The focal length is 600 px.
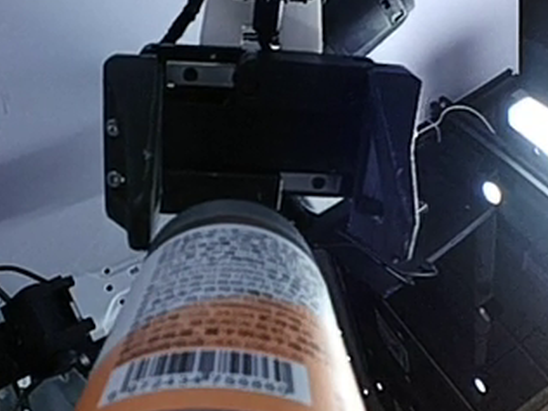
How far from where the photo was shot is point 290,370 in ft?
0.262

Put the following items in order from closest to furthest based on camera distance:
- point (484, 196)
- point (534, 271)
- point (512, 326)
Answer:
point (484, 196) < point (534, 271) < point (512, 326)

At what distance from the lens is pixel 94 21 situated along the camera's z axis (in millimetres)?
620

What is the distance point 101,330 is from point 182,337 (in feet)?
1.637

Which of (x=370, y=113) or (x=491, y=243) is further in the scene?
(x=491, y=243)

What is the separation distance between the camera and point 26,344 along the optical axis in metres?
0.523

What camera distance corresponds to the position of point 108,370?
0.273 feet

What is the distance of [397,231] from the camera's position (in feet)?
0.620

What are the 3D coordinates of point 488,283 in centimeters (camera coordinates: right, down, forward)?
(161.1, 59.7, 427.5)

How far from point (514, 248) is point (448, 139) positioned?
332.8 centimetres

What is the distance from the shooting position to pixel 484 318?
14.219ft

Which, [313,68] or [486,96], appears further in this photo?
[486,96]

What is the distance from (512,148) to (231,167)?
2.234 ft

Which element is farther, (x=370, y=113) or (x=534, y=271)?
(x=534, y=271)

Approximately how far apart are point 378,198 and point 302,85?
0.174 ft

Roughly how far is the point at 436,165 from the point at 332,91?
765mm

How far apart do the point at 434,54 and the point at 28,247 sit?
0.657 metres

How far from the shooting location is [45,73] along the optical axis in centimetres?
63.0

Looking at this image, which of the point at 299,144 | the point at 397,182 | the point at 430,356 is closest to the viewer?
the point at 397,182

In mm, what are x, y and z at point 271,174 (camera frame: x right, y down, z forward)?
(-1, -13, 248)

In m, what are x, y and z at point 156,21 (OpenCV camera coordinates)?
(-0.133, -0.211, 0.652)

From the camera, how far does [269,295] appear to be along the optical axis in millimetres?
102

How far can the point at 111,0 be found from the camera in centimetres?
61.3
